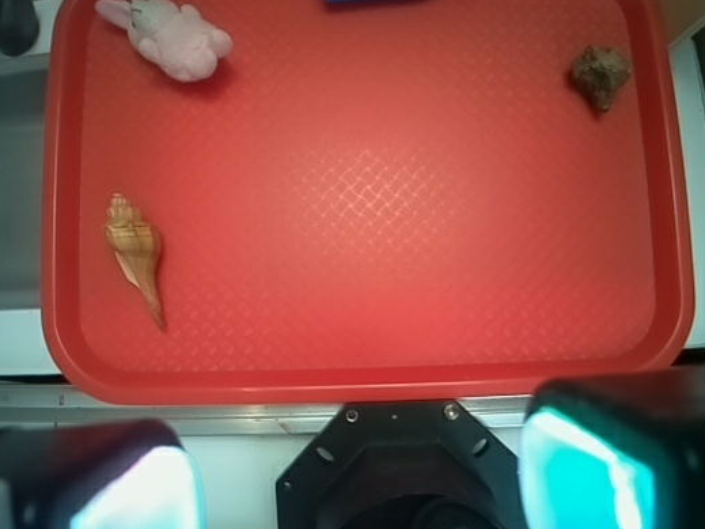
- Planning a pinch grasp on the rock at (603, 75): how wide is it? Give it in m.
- Roughly 0.04 m.
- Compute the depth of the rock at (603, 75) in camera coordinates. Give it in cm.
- 28 cm or so.
